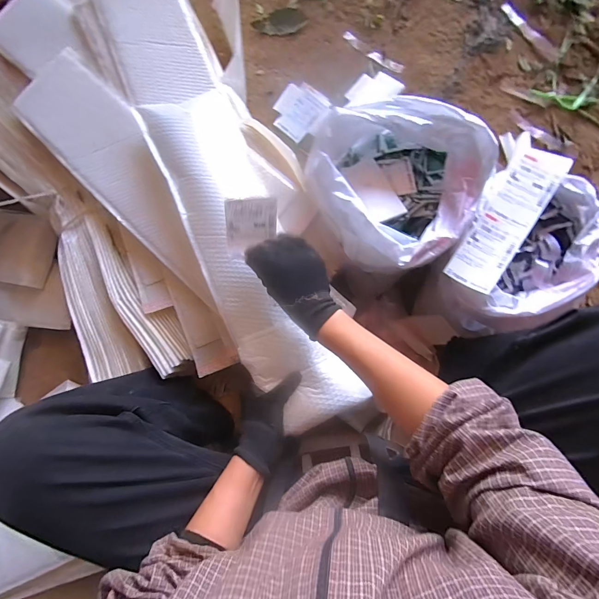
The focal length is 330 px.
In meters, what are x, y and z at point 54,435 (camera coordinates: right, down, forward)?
(-0.278, 0.155, 0.373)

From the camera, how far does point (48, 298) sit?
0.822 m

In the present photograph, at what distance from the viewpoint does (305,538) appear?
301mm

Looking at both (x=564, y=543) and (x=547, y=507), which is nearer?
(x=564, y=543)

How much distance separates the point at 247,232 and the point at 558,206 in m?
0.546

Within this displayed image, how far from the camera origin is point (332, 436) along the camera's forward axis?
2.432 ft

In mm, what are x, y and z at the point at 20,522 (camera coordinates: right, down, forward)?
(-282, 225, 332)

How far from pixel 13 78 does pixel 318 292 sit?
826mm

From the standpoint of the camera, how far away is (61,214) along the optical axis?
2.216 feet

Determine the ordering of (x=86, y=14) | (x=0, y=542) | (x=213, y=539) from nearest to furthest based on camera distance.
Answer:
(x=213, y=539)
(x=0, y=542)
(x=86, y=14)

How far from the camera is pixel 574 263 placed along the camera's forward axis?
563 mm

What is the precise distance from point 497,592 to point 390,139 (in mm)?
632

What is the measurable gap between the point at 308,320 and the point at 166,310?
344mm

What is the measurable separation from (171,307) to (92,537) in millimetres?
370

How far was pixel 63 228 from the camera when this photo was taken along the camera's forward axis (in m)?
0.675

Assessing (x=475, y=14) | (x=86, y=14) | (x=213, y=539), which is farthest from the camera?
(x=475, y=14)

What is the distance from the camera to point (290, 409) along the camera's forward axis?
493 millimetres

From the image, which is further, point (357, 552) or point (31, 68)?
point (31, 68)

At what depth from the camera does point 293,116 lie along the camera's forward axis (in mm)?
816

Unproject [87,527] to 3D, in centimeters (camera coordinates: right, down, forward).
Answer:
(-23.5, 25.3, 36.4)

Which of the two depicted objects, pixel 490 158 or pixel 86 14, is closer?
pixel 490 158

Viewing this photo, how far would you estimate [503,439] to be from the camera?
301 mm

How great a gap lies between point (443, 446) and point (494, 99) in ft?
2.664
